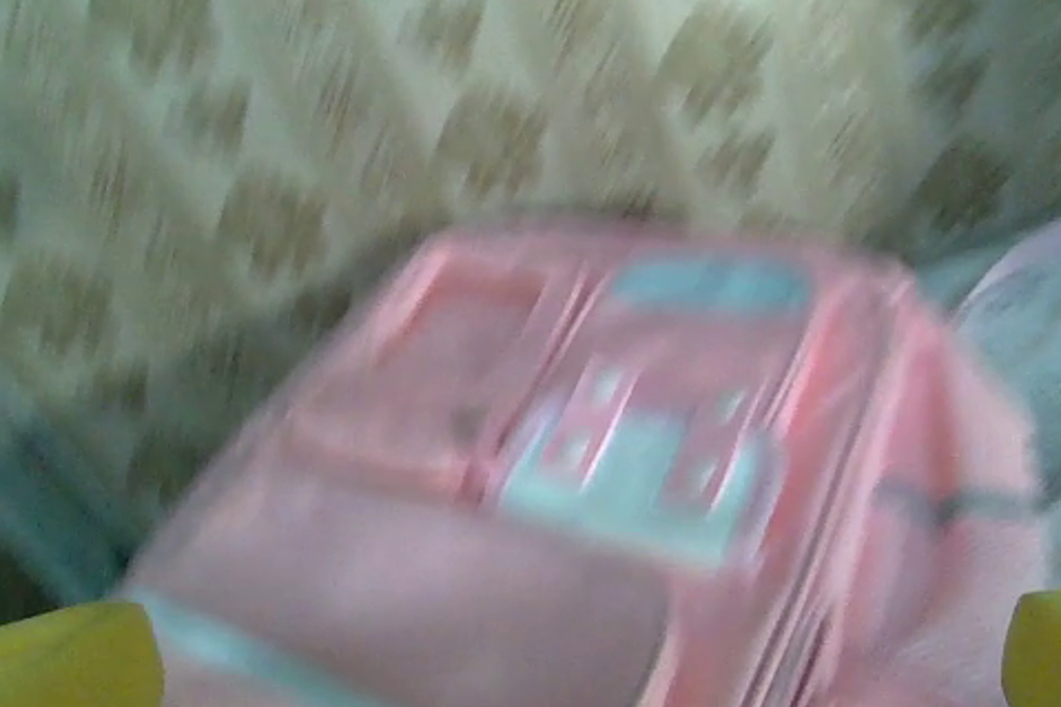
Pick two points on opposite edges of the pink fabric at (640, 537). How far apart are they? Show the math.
Real size ≈ 36.5 cm
Opposite edges: (158, 537), (1042, 537)
Apparent size = 1042 − 158 = 884 px
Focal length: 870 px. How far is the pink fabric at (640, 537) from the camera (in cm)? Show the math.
Depth = focal length × real size ÷ apparent size = 870 × 36.5 ÷ 884 = 35.9 cm
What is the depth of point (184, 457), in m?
0.59
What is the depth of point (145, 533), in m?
0.61
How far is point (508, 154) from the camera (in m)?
0.52
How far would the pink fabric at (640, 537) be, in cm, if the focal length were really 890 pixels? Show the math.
Depth = focal length × real size ÷ apparent size = 890 × 36.5 ÷ 884 = 36.7 cm
